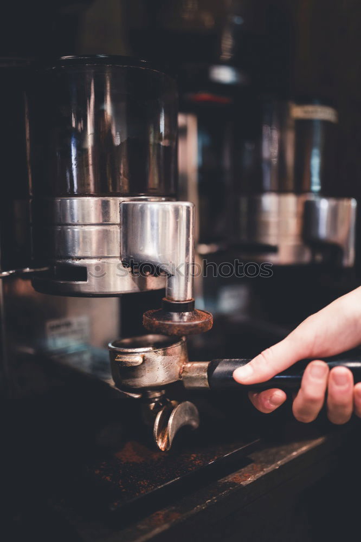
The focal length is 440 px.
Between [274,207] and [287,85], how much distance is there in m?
0.50

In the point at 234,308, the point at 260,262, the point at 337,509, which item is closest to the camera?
the point at 337,509

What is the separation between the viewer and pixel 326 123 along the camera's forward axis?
1000 millimetres

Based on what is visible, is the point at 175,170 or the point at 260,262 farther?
the point at 260,262

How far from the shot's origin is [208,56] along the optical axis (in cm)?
99

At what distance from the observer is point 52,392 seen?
782 millimetres

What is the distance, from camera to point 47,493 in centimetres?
55

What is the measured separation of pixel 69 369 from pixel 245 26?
0.91 meters

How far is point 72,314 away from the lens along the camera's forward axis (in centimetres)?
81

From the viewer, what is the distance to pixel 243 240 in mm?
1014

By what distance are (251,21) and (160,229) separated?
0.83 meters

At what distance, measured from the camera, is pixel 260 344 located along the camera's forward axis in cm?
102

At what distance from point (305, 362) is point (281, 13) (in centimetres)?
100

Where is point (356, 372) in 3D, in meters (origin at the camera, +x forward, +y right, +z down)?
(0.56, 0.23, 0.13)

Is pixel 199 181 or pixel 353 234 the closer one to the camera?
pixel 353 234

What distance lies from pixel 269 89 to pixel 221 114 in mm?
140

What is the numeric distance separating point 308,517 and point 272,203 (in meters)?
0.62

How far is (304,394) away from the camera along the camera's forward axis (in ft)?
1.89

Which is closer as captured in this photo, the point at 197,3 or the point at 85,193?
the point at 85,193

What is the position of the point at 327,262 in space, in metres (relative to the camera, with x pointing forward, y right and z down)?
(0.97, 0.32, -0.02)

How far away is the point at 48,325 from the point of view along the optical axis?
78cm

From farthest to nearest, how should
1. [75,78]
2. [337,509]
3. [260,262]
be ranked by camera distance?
[260,262] > [337,509] > [75,78]

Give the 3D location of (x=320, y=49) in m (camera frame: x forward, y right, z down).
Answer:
(1.29, 0.41, -0.65)
